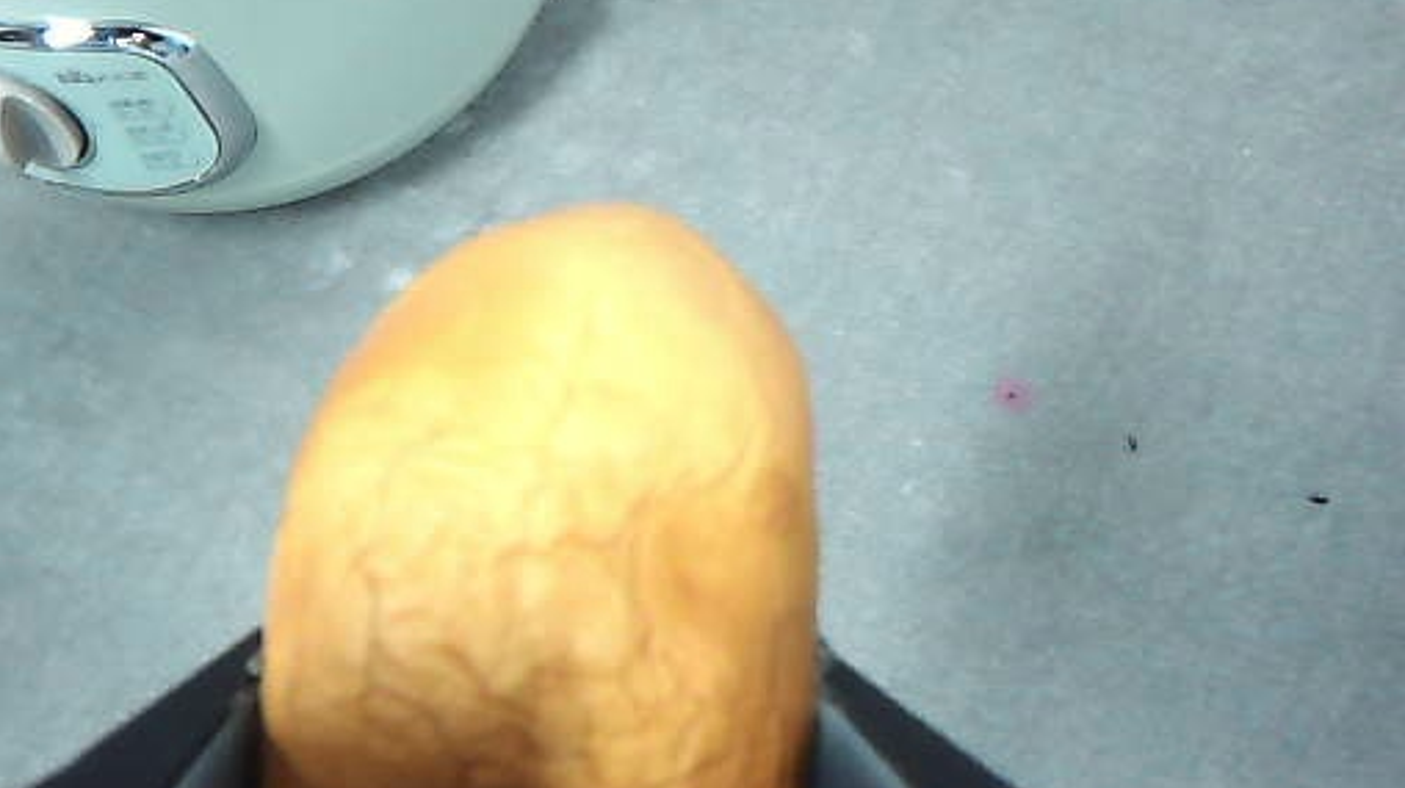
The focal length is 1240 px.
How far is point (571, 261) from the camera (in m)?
0.109
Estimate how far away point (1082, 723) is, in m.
0.351
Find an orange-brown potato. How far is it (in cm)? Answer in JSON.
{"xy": [543, 615], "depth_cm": 9.2}
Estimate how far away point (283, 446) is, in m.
0.413
